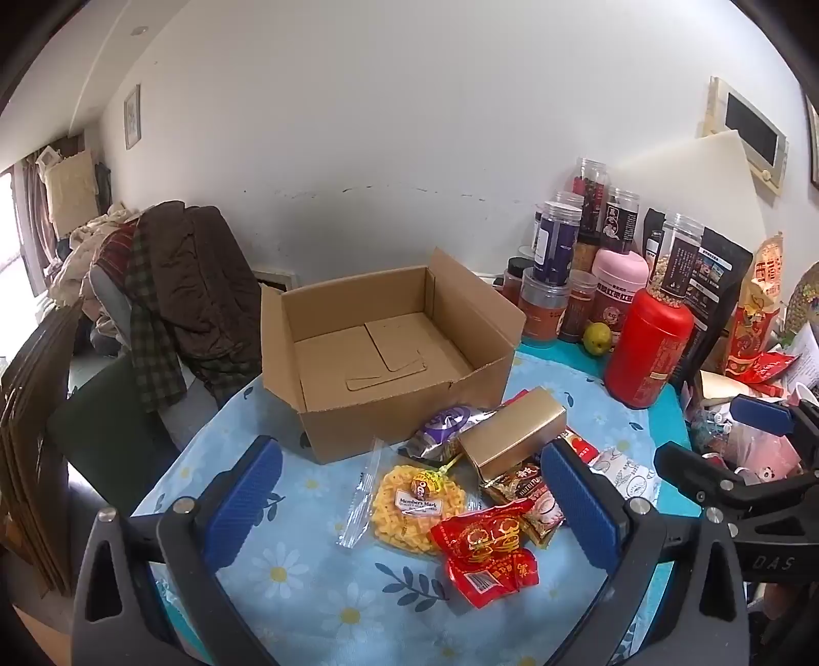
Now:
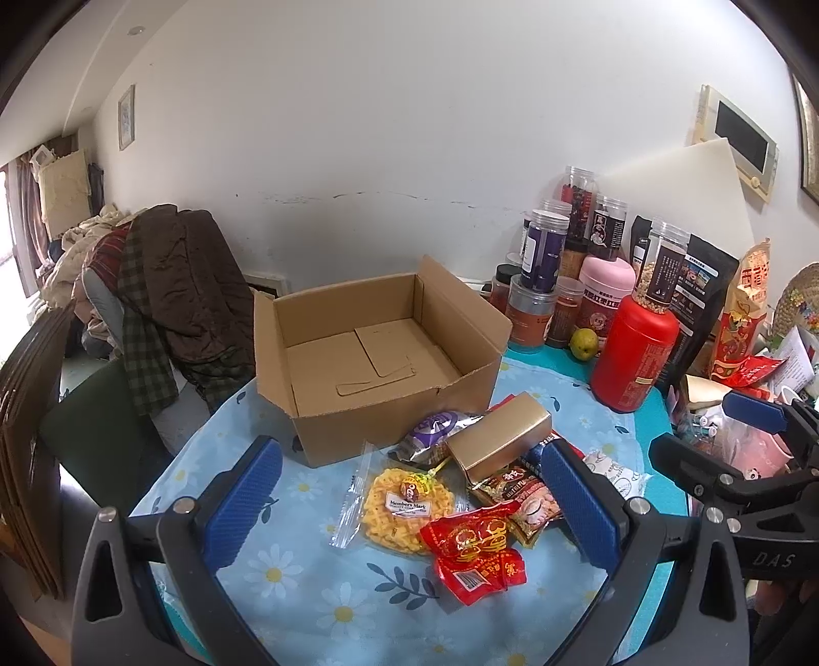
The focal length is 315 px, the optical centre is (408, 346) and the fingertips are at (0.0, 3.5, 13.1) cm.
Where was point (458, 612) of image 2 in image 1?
[468, 615]
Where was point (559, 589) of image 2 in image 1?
[570, 591]
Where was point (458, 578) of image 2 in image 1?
[469, 579]
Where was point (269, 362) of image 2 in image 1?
[276, 357]
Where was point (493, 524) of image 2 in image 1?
[506, 524]
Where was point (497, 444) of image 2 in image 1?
[510, 441]
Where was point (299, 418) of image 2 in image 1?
[307, 413]
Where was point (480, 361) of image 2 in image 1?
[493, 356]
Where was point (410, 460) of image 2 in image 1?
[421, 456]
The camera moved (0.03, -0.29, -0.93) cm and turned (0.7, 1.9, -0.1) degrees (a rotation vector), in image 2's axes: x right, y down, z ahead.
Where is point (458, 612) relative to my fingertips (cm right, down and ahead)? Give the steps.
Same point in image 1: (468, 615)
Lens distortion: too large to triangulate
Estimated depth ≈ 18.9 cm
Right of the camera ≈ 4.1 cm
Down from the camera ≈ 22.0 cm
Offset = (right, down, depth) - fingertips = (4.1, 22.0, 18.9) - (0.0, 3.5, 13.1) = (4.1, 18.5, 5.8) cm
Is that point where the fingertips would close? no
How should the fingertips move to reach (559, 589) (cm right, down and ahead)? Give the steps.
Same point in image 1: (570, 591)
Lens distortion: too large to triangulate
Estimated depth ≈ 19.5 cm
Right of the camera ≈ 13.5 cm
Down from the camera ≈ 21.8 cm
Offset = (right, down, depth) - fingertips = (13.5, 21.8, 19.5) - (0.0, 3.5, 13.1) = (13.5, 18.3, 6.4) cm
Is that point where the fingertips would close? no
